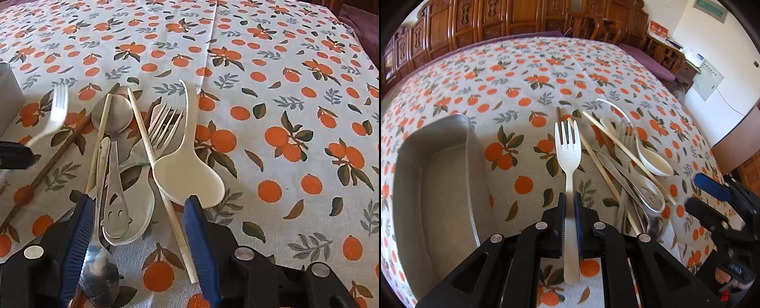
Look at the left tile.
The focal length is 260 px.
In this image, the depth of the metal fork @ (164, 121) is roughly 25.2 cm.
The vector from the counter @ (311, 88) to the surface at (346, 197) has a length of 15.5 cm.
The photo places the white soup spoon @ (190, 174) at a depth of 20.2 cm.
In camera coordinates, the counter @ (311, 88) has a depth of 30.2 cm.
The distance separating the dark wooden chopstick @ (54, 161) and the smiley-cut metal spoon @ (114, 208) is roughly 8.7 cm.
